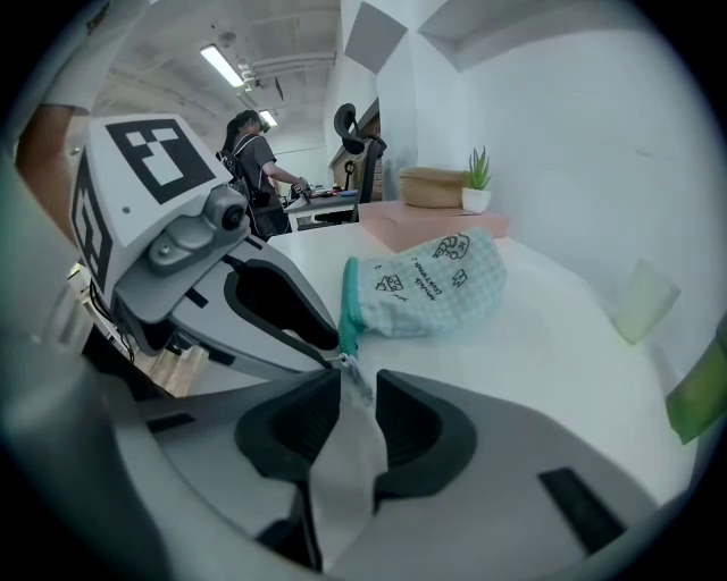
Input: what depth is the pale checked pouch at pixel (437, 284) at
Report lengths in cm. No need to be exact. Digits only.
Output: 17
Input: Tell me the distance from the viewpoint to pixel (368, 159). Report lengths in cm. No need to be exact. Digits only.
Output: 48
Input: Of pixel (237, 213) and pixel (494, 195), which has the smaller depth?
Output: pixel (237, 213)
